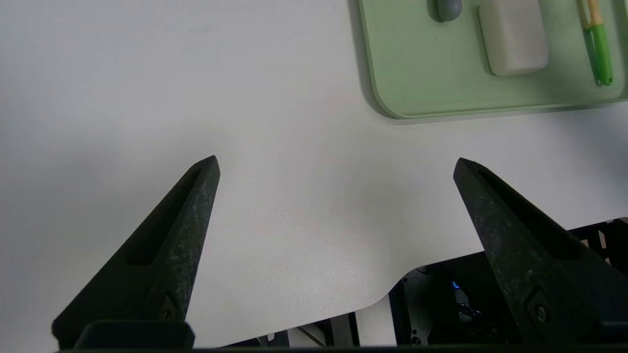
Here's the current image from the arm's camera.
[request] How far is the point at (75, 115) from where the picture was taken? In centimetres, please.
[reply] about 23.6 centimetres
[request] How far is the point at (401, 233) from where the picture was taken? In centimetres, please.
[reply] about 30.0 centimetres
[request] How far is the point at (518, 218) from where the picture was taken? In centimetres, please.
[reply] about 9.2 centimetres
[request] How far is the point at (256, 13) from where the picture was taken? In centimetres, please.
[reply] about 28.2 centimetres
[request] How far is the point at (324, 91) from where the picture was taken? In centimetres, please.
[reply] about 29.2 centimetres
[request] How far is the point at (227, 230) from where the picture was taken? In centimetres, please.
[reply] about 25.8 centimetres
